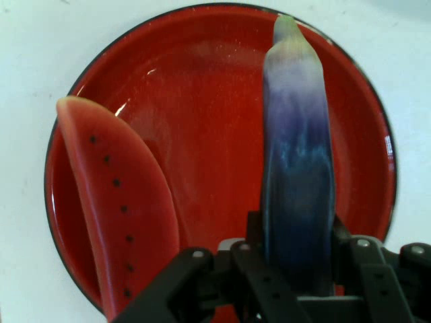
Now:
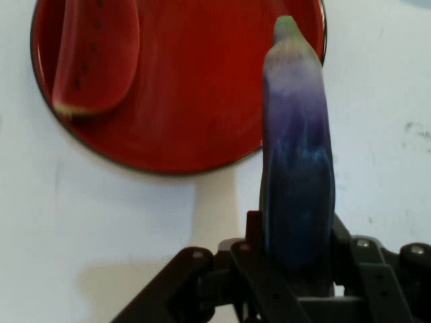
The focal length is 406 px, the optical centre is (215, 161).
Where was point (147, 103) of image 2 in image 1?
hidden
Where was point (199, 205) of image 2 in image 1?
out of view
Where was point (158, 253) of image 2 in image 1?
out of view
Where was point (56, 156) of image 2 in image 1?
out of view
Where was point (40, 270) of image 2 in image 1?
out of view
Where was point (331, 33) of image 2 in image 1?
[381, 96]
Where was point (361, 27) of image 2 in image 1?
[413, 75]
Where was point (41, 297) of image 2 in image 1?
out of view
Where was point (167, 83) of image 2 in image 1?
[220, 227]
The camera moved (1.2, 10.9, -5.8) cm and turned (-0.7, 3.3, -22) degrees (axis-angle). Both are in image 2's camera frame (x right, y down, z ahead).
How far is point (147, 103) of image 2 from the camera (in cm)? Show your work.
In image 1: hidden, so can't triangulate
Estimated depth ~ 35.8 cm
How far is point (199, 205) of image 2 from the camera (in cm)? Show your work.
In image 1: out of view, so can't triangulate
Estimated depth ~ 34.9 cm
